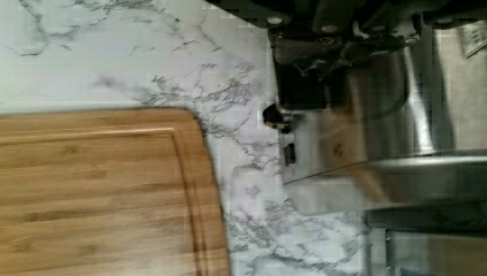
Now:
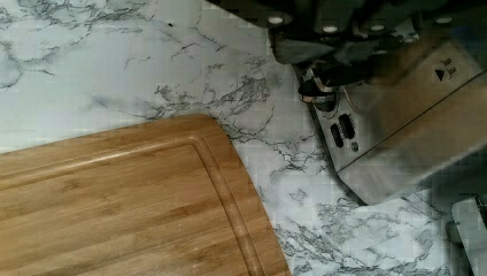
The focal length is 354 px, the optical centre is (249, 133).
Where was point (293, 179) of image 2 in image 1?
[252, 177]
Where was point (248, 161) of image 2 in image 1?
[217, 155]
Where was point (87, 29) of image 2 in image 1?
[106, 13]
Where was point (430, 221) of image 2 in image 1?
[359, 234]
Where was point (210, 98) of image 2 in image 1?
[198, 94]
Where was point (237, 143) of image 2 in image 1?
[211, 137]
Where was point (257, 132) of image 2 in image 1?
[232, 131]
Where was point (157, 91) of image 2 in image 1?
[154, 80]
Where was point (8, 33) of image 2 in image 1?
[40, 7]
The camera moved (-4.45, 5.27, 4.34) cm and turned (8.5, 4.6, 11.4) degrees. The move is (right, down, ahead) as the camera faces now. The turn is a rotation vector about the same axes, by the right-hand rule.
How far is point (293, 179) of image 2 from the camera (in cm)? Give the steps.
Same point in image 1: (252, 177)
Lens distortion: small
Without the rotation = (252, 177) rotated by (-8.5, -4.6, -11.4) degrees = (238, 233)
Shift in x = 238 - 293 = -55 px
Pixels from centre = 238 - 249 = -11 px
Depth = (focal length × move right - pixels from centre × move ahead) / shift = (354 × (-4.45) - (-11) × 4.34) / (-55) = (-1575.3 - (-47.74)) / (-55) = -1527.56 / (-55) = 27.8 cm
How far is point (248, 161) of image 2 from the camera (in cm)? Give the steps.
Same point in image 1: (217, 155)
Lens distortion: small
Without the rotation = (217, 155) rotated by (-8.5, -4.6, -11.4) degrees = (198, 218)
Shift in y = 218 - 161 = 57 px
Pixels from centre = 218 - 133 = 85 px
Depth = (focal length × move down - pixels from centre × move ahead) / shift = (354 × 5.27 - 85 × 4.34) / 57 = (1865.58 - 368.9) / 57 = 1496.68 / 57 = 26.3 cm
